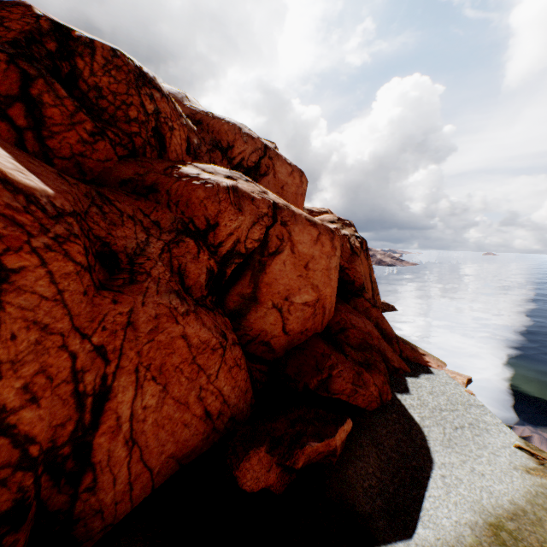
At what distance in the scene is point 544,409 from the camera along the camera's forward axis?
21.0 m

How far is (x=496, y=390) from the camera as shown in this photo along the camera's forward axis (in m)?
23.7

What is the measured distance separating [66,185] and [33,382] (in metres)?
6.05

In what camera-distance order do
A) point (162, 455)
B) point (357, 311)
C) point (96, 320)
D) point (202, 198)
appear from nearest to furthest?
point (96, 320), point (162, 455), point (202, 198), point (357, 311)

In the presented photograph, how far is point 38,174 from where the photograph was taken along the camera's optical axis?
8.15 meters

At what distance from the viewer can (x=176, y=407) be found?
434 inches

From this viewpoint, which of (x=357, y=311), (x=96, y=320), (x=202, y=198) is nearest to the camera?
(x=96, y=320)

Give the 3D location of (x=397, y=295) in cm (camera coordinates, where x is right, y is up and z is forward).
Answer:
(2958, -518, 6506)

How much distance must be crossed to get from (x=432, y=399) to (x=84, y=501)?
2036cm

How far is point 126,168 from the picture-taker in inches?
579

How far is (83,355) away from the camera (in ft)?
26.8

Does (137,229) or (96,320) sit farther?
(137,229)

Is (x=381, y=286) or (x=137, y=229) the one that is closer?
(x=137, y=229)

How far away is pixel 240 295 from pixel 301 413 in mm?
7915

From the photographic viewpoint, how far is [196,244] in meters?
14.4

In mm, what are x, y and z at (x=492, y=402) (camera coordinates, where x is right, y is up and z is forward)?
(17534, -10288, 21875)

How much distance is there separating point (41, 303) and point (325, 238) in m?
18.7

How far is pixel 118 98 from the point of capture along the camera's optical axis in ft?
49.2

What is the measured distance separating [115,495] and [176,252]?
30.9 feet

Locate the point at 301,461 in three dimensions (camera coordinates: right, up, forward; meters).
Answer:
(1.06, -7.17, 10.41)

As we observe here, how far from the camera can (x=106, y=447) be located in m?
8.78

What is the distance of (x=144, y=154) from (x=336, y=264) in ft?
51.7

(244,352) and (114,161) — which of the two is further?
(244,352)
